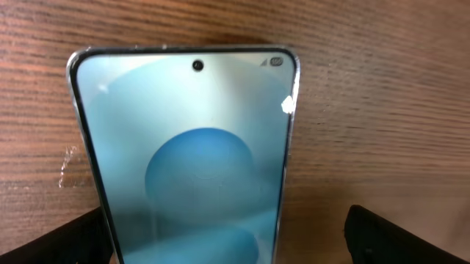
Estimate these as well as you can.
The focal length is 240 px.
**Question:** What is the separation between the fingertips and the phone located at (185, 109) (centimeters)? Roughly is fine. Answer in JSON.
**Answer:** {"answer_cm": 5}

